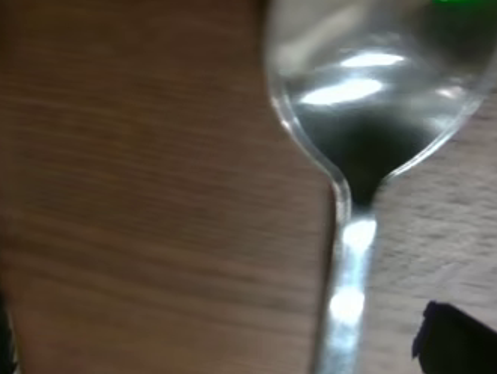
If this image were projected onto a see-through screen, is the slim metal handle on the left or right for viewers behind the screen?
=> left
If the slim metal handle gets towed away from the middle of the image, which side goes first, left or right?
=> right
